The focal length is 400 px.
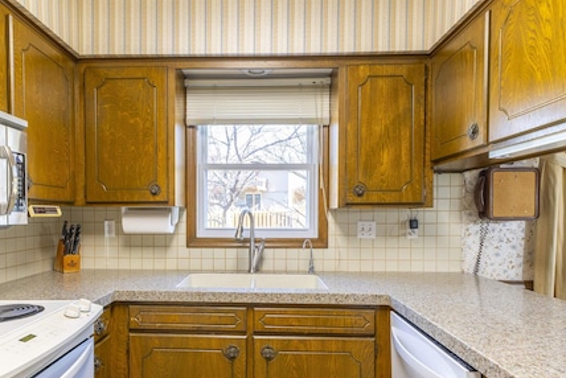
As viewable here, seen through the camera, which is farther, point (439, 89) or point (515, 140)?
point (439, 89)

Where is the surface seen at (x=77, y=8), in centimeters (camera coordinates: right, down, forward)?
(-113, -98, 221)

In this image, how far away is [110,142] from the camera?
6.90 ft

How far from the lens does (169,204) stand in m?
2.11

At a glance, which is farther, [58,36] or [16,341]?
[58,36]

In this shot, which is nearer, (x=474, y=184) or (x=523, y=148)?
(x=523, y=148)

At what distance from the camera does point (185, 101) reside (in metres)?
2.39

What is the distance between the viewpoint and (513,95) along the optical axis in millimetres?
1544

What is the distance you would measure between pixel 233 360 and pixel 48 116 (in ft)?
4.65

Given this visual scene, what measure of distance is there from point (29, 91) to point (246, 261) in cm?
142

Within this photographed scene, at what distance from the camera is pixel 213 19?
224cm

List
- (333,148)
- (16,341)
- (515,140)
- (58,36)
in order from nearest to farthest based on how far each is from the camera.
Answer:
1. (16,341)
2. (515,140)
3. (58,36)
4. (333,148)

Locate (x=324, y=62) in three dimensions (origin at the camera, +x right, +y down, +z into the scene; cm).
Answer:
(21, -66, 223)

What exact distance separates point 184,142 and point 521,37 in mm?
1663

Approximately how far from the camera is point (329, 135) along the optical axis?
8.06 feet

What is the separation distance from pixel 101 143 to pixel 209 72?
0.73m

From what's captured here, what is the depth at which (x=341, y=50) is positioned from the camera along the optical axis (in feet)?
7.37

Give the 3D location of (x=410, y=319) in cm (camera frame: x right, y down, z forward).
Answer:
(48, 50, 154)

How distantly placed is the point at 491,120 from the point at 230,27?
137 centimetres

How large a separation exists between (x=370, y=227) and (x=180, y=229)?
1141 millimetres

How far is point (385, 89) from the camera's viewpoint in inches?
86.8

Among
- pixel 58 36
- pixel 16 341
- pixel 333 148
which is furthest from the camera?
pixel 333 148

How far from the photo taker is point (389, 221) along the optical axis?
8.03ft
